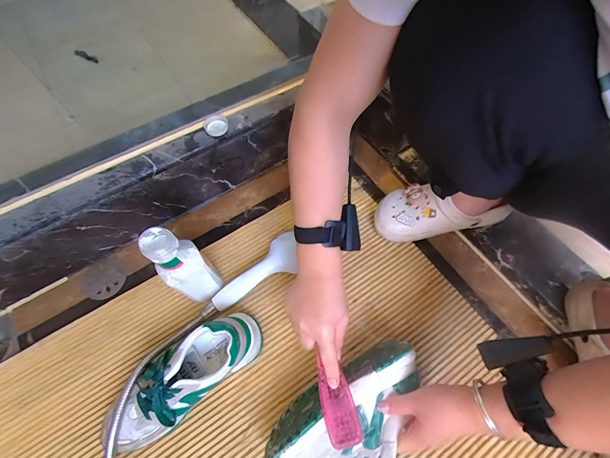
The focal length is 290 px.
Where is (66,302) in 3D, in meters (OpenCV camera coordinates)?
(-0.425, 0.131, 0.512)

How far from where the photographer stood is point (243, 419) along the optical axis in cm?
43.2

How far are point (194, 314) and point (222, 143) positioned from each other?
30.3 centimetres

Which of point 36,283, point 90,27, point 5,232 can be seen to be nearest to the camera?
point 5,232

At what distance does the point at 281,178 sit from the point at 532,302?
1.754 feet

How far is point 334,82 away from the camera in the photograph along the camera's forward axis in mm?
292

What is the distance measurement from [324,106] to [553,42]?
0.193 m

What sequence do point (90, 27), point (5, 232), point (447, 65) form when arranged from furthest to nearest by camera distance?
point (90, 27) > point (5, 232) > point (447, 65)

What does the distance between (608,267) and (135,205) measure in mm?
870

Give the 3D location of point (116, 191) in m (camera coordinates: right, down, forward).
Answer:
(-0.297, -0.058, 0.453)

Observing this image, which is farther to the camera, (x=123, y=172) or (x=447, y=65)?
(x=123, y=172)

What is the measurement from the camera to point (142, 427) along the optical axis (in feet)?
1.244

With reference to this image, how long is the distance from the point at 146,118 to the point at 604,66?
0.818 m

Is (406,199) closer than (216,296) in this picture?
No

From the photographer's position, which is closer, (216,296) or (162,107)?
(216,296)

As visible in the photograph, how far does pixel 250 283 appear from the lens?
49.5 centimetres

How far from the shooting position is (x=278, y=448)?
0.358 metres

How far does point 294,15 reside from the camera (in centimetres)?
109.3

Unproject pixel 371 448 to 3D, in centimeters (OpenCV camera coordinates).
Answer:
(8.6, 28.2, 37.0)

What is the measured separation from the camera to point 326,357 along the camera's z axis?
0.361 m

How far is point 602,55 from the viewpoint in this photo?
0.170 metres

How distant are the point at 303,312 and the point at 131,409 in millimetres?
268

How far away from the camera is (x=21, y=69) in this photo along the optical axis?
1.738ft
